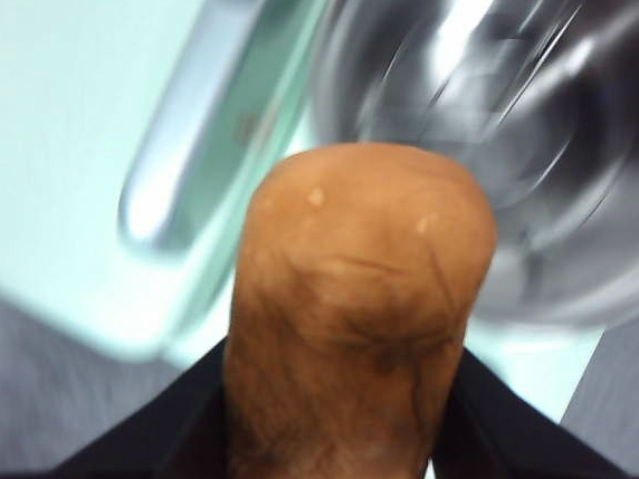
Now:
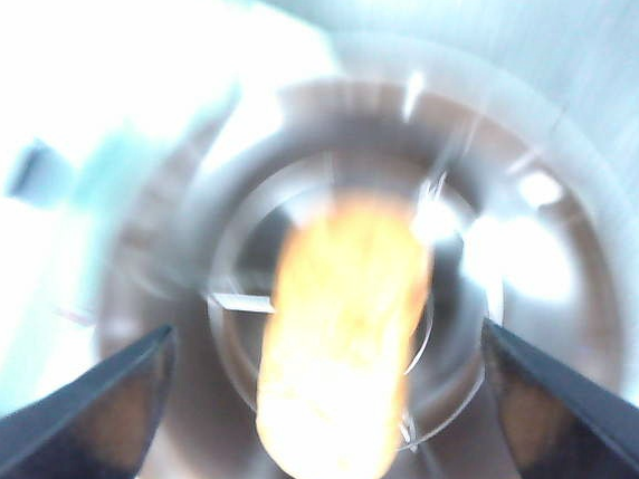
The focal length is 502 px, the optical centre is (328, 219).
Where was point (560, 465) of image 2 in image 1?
on the gripper
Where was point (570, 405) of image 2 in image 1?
on the gripper
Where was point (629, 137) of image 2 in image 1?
out of view
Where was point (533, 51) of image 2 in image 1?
out of view
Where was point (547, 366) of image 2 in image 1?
on the gripper
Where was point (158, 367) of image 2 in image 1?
on the gripper
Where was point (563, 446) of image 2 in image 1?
on the gripper
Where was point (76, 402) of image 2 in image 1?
on the gripper
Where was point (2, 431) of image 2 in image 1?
on the gripper
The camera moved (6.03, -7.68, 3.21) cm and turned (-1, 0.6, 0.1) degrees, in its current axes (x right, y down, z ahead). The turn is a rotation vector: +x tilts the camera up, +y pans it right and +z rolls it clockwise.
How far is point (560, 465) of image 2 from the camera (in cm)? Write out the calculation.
Same point in image 1: it moves with the camera, so can't triangulate
Estimated depth ≈ 8.8 cm
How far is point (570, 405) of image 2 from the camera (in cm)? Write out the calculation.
Same point in image 1: it moves with the camera, so can't triangulate
Estimated depth ≈ 8.3 cm
